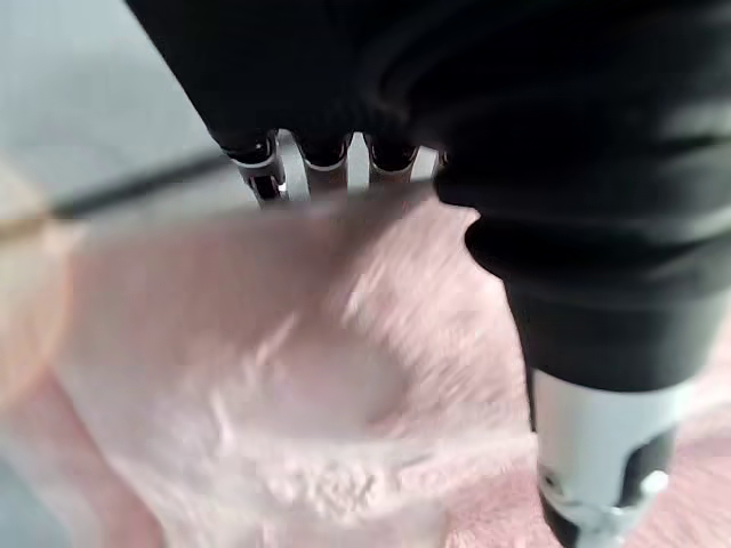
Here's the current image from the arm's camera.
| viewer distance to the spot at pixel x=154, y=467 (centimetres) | 17.6 |
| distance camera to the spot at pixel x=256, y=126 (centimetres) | 8.3 |
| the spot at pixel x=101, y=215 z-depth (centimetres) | 17.1 |
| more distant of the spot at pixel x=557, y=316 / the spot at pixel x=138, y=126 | spot at pixel x=138, y=126 |
